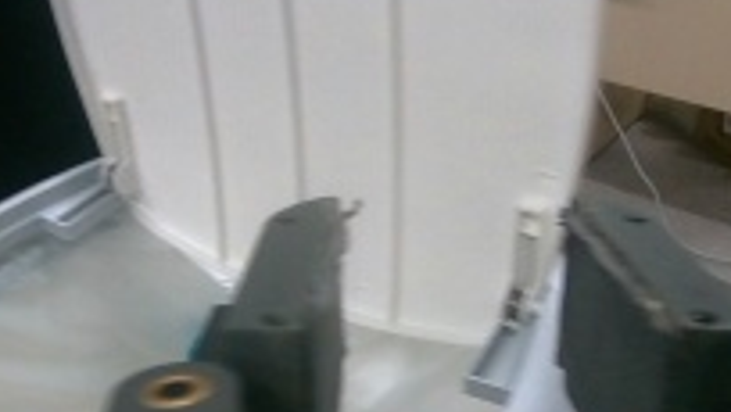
Q: Checking: how far is the spot at pixel column 102, row 166 from my camera right now? No need to be exact.
A: 27 cm
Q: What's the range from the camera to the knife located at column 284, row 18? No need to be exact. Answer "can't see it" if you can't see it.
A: can't see it
Q: Next: the spot at pixel column 571, row 84 or the spot at pixel column 238, row 213, which is closer to the camera?
A: the spot at pixel column 571, row 84
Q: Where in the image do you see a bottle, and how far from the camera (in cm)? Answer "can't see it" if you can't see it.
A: can't see it
Q: Where in the image do you see the lid, and how far from the camera (in cm)? Answer "can't see it" if you can't see it.
A: column 342, row 5, 19 cm
